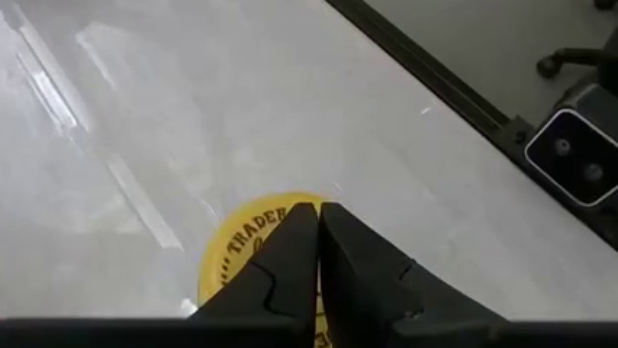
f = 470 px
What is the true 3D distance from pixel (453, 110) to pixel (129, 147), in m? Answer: 0.195 metres
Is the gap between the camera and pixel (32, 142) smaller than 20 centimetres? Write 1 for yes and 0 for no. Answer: 0
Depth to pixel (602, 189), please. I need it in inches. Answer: 9.6 inches
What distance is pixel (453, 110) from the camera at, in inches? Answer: 11.5 inches
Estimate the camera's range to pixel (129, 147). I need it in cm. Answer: 26.1 centimetres
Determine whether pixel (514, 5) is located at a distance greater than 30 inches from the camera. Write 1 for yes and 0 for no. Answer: 1
